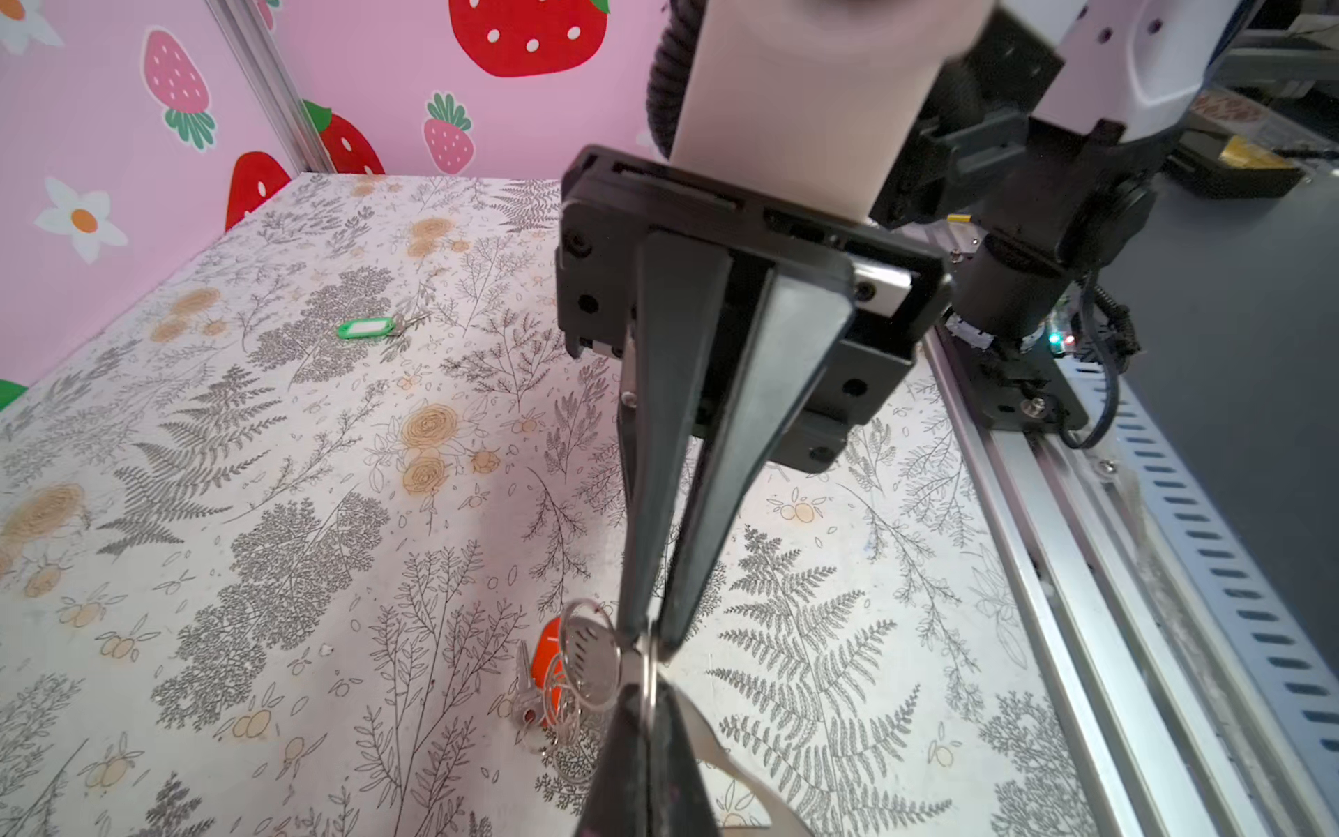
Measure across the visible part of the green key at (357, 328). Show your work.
Real size ≈ 5.1 cm
Edge pixels: (336, 331), (396, 325)
Size in pixels = √((396 − 336)² + (331 − 325)²) = 60 px
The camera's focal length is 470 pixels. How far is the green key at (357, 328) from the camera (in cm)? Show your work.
Depth = focal length × real size ÷ size in pixels = 470 × 5.1 ÷ 60 = 40.0 cm
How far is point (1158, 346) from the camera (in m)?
0.37
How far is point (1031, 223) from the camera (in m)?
0.30
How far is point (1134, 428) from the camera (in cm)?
32.0
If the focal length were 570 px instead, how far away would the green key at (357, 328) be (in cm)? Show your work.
Depth = focal length × real size ÷ size in pixels = 570 × 5.1 ÷ 60 = 48.5 cm
